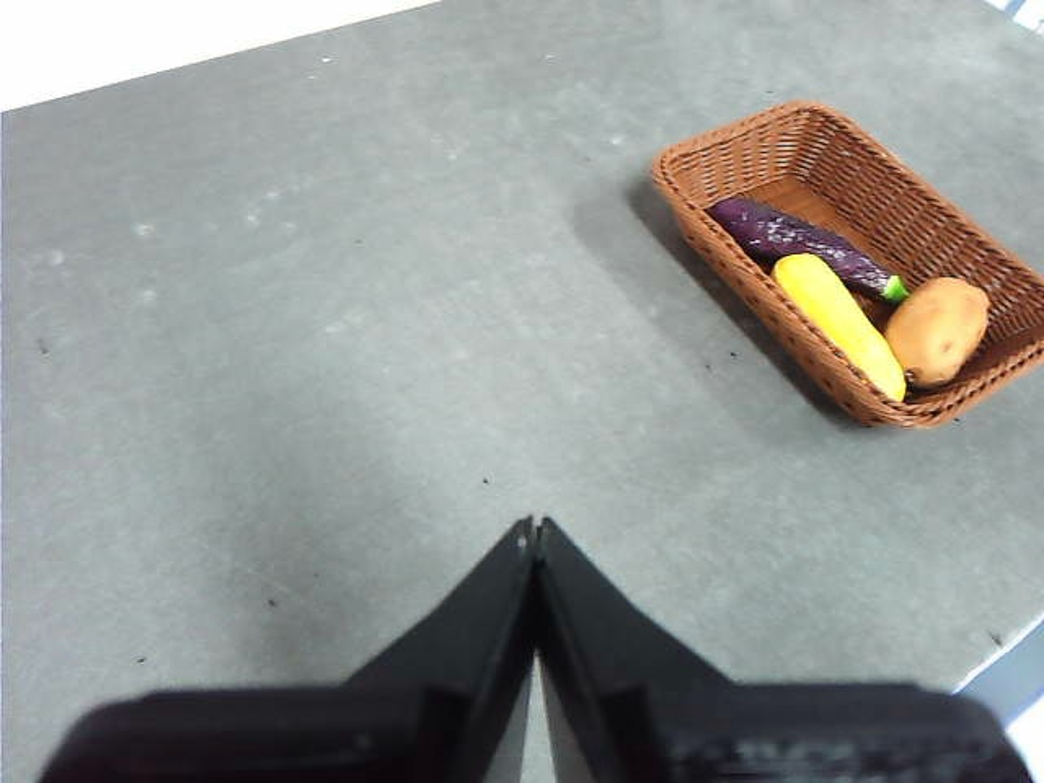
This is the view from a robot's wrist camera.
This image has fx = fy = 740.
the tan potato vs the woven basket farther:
the woven basket
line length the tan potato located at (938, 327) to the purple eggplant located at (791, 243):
12.2 cm
